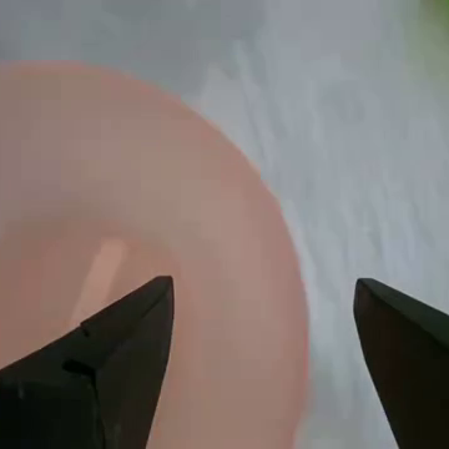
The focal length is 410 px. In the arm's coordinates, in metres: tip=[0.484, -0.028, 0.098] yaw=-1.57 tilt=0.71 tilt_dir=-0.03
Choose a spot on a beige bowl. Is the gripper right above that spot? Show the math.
Beige bowl: at (77, 185)
Where the gripper would land: (240, 328)
Error right in the picture ≈ -0.077 m
Error up in the picture ≈ 0.062 m
Picture right, in the arm's axes = (cos(yaw), sin(yaw)) = (cos(-1.57), sin(-1.57)) = (0.001, -1.000)
Picture up, in the arm's axes = (-sin(yaw), cos(yaw)) = (1.000, 0.001)
Move = error right × picture right + error up × picture up = -0.077 × (0.001, -1.000) + 0.062 × (1.000, 0.001) = (0.062, 0.077) m
New position = tip + move = (0.484, -0.028) + (0.062, 0.077) = (0.546, 0.049) m
Distance to move = √(0.062² + 0.077²) = 0.099 m
Lined up (within 0.02 m)? 0.099 ≥ 0.02, so no
